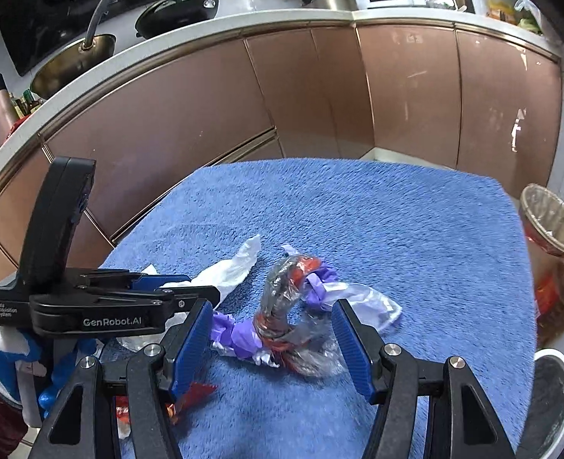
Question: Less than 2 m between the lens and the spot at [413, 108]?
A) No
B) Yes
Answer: B) Yes

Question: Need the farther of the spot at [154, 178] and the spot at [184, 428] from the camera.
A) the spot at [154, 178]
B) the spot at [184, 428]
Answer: A) the spot at [154, 178]

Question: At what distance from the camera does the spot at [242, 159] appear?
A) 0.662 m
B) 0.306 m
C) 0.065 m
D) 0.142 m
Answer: A) 0.662 m

